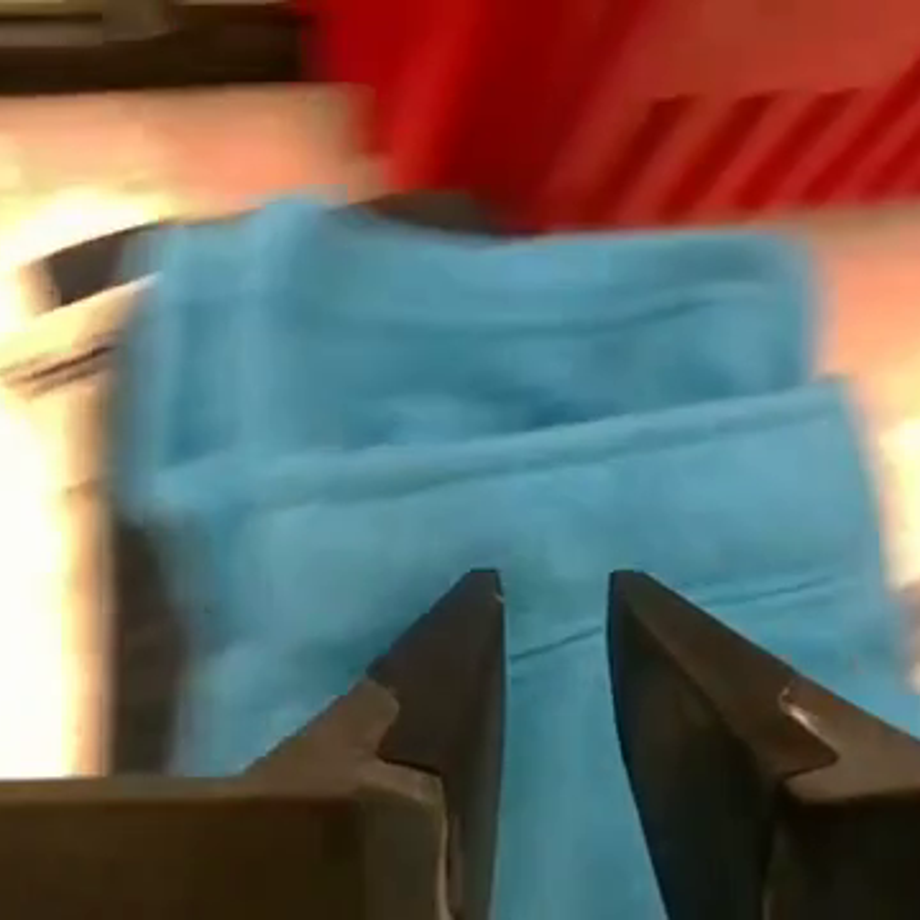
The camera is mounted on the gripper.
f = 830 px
Project the fingertip-to-teal-blue cloth near column 497, row 359 vector onto the approach axis: how long is it (inches)? Reply in plain English.
The forward offset of the teal-blue cloth near column 497, row 359 from the gripper's fingertips along the tool axis is 2 in.

If I want the jaws centered on the teal-blue cloth near column 497, row 359 vertically in the wrist view, how far up or down do I go (inches)? Reply in plain English.
In the wrist camera image, the vertical offset of the teal-blue cloth near column 497, row 359 from the gripper's pointing line is 1 in up.

